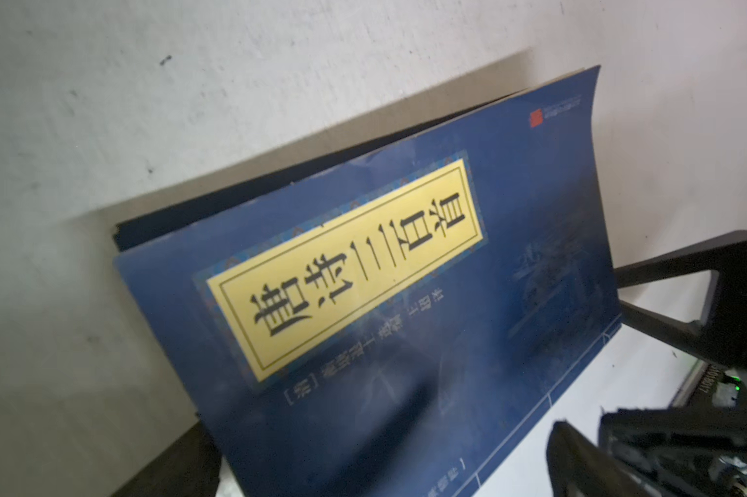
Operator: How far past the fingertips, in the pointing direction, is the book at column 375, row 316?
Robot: 0.026 metres.
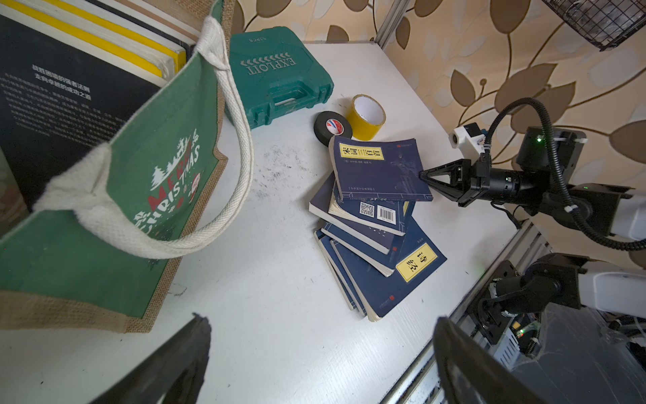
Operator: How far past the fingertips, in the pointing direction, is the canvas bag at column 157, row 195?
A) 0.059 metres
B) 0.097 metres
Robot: B)
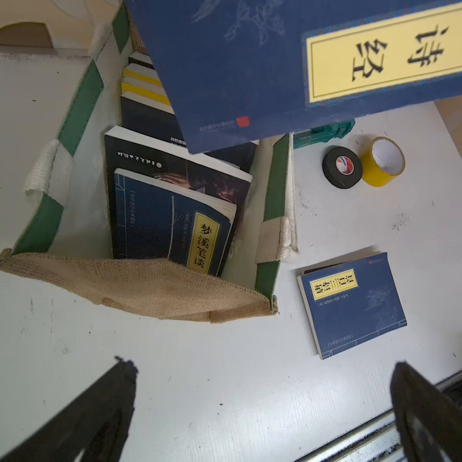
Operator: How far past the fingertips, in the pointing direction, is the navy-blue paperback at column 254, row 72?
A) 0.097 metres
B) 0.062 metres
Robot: A)
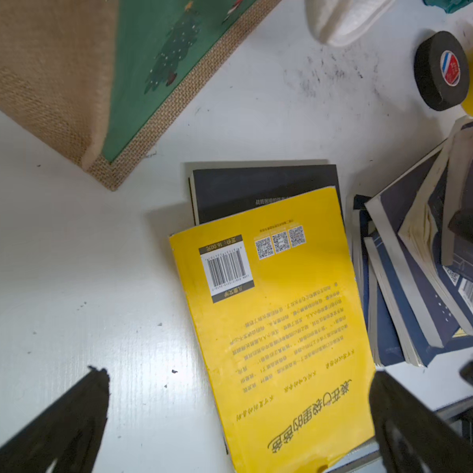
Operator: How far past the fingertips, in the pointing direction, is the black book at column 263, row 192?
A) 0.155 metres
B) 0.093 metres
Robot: A)
